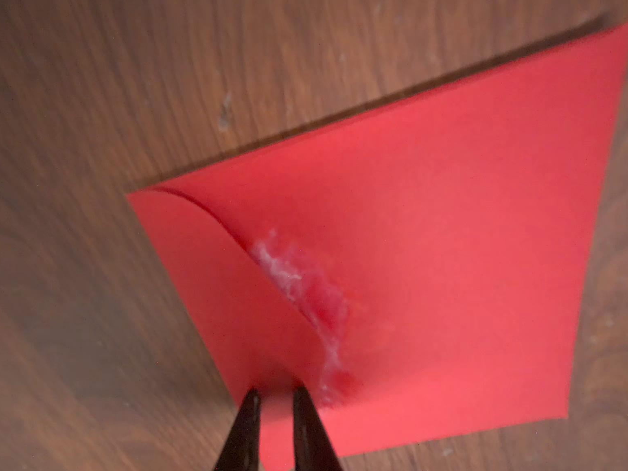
At what distance from the camera does the surface at [70, 138] appear, in cm?
5.9 centimeters
What's the depth of the surface at [456, 248] in this frame, in cm?
7.8 centimeters
Estimate the camera's range to the surface at [137, 388]. (Unit: cm)
8.8 centimeters
I need to know: is the surface at [319, 294] over 3 centimeters from the camera? (Y/N)
Y
